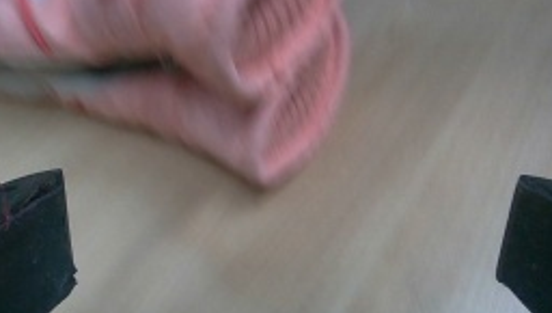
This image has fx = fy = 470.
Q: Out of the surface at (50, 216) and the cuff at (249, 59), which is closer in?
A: surface at (50, 216)
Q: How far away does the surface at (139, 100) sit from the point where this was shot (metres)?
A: 0.190
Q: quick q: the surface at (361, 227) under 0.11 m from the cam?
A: no
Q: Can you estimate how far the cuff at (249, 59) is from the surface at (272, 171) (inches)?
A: 1.8
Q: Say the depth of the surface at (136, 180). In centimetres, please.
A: 19.2
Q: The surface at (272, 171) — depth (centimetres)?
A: 18.0
